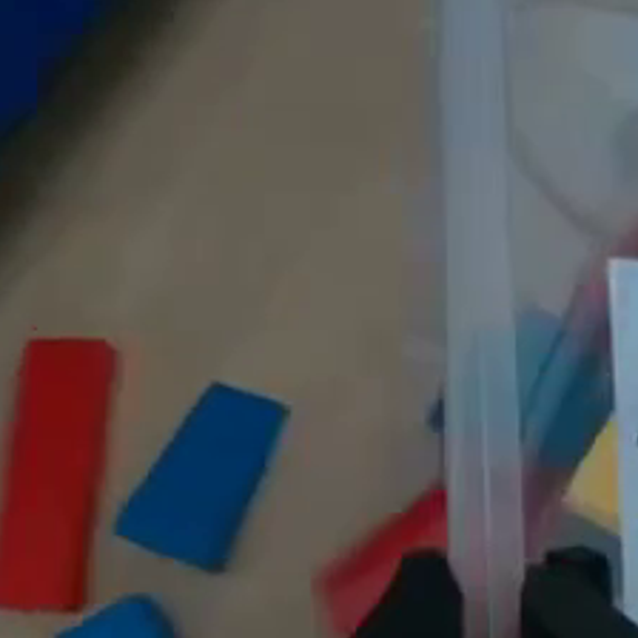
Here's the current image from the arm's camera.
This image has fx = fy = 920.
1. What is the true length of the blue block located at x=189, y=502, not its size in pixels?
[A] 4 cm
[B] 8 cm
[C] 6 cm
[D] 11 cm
[C]
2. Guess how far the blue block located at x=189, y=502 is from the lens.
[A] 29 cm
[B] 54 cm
[A]
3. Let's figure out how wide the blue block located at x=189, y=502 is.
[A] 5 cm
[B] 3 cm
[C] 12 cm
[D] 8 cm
[B]
